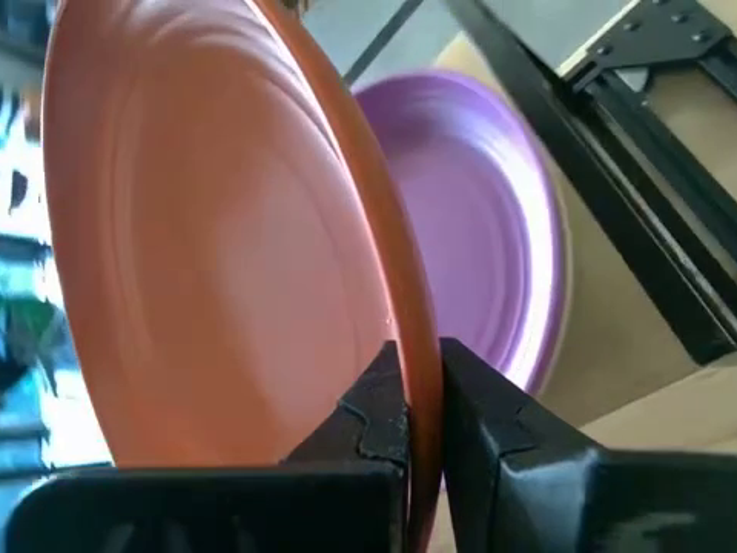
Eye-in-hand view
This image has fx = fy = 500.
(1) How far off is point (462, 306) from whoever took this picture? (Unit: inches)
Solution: 8.1 inches
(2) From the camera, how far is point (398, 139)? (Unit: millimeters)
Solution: 243 millimeters
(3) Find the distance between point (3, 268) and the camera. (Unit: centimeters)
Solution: 288.0 centimeters
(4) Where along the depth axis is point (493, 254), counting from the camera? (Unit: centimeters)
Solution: 20.2 centimeters
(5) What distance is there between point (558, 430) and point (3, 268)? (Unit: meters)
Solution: 3.538 meters
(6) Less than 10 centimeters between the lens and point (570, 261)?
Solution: no
